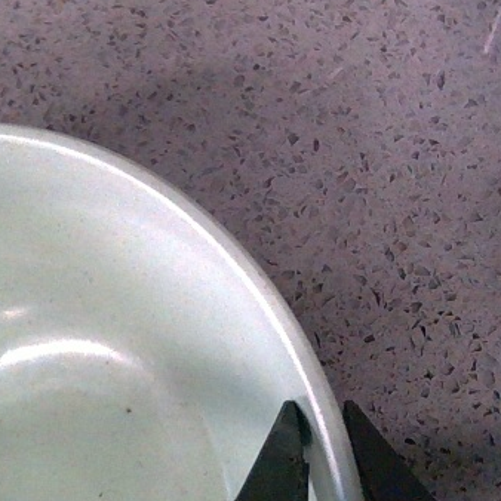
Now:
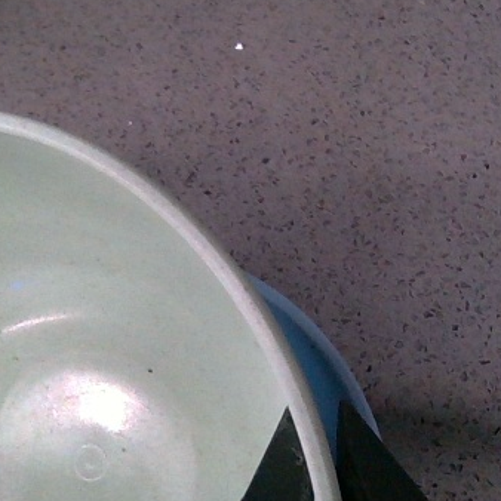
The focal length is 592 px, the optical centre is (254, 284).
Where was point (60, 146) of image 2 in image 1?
moved
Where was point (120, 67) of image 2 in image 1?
out of view
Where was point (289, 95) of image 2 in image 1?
out of view
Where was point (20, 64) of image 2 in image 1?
out of view
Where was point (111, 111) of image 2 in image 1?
out of view
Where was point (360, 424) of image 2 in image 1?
on the gripper
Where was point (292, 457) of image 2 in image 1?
on the gripper
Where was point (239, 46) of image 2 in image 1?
out of view
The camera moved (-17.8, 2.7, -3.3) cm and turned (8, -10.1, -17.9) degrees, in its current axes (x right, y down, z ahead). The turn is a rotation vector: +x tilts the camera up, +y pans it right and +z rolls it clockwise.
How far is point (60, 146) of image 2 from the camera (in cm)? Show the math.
Same point in image 1: it moved, so can't triangulate
Estimated depth ≈ 7.7 cm
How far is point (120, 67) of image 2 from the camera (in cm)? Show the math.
Same point in image 1: out of view, so can't triangulate
Estimated depth ≈ 23.9 cm
